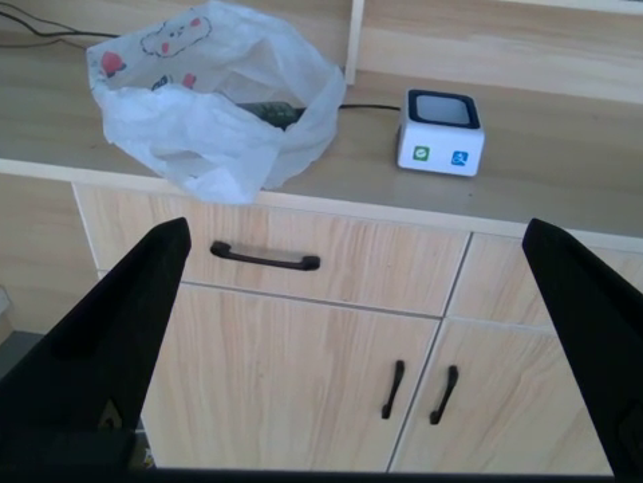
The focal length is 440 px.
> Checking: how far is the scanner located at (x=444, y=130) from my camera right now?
The range from the camera to the scanner located at (x=444, y=130) is 49.5 cm.
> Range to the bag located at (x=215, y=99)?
The estimated depth of the bag located at (x=215, y=99) from the camera is 42.3 cm.
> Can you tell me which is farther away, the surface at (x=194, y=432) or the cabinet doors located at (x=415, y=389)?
Between the surface at (x=194, y=432) and the cabinet doors located at (x=415, y=389), the object deeper in the scene is the surface at (x=194, y=432).
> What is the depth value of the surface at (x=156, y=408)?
The estimated depth of the surface at (x=156, y=408) from the camera is 73.3 cm.
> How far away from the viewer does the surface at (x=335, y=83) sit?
Relative to the camera, the surface at (x=335, y=83) sits at a depth of 51.2 cm.
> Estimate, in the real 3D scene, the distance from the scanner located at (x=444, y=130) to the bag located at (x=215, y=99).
As the crow flies, the scanner located at (x=444, y=130) to the bag located at (x=215, y=99) is 24.8 cm.
